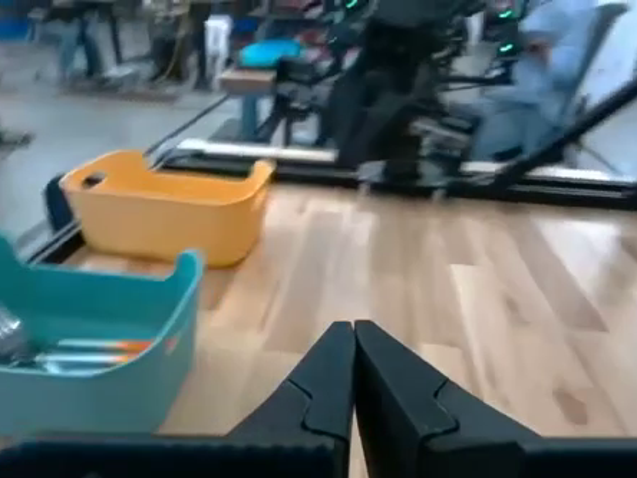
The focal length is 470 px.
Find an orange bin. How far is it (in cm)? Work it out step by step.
Position in the image: (149, 213)
Opposite edges: (69, 200), (262, 215)
Size in pixels = sqrt((262 - 69)^2 + (215 - 200)^2) = 194 px
Real size: about 19.3 cm
Distance = focal length * real size / size in pixels = 470 * 19.3 / 194 = 46.8 cm
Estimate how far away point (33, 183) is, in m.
2.97
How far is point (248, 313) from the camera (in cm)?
41.6
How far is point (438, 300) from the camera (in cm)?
44.5
